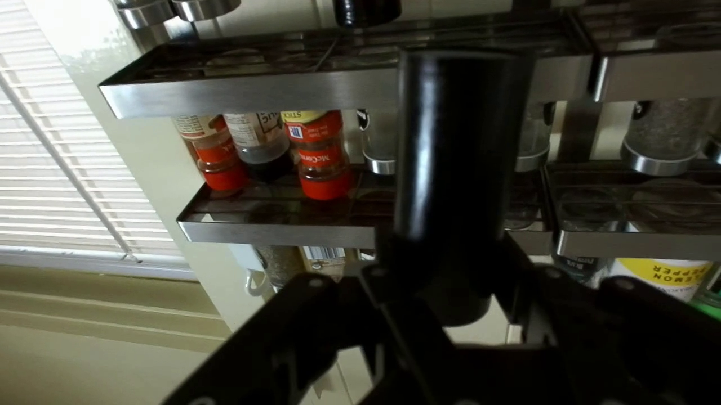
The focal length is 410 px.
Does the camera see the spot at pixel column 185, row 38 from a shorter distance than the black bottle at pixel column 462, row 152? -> No
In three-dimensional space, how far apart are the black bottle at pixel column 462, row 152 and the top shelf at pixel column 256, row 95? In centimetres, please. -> 17.6 centimetres
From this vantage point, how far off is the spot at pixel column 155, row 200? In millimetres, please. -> 450 millimetres
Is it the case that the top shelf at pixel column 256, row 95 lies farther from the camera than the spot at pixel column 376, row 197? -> No
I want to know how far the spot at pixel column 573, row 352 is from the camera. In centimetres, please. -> 8.5 centimetres
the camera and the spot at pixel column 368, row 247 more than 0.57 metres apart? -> No
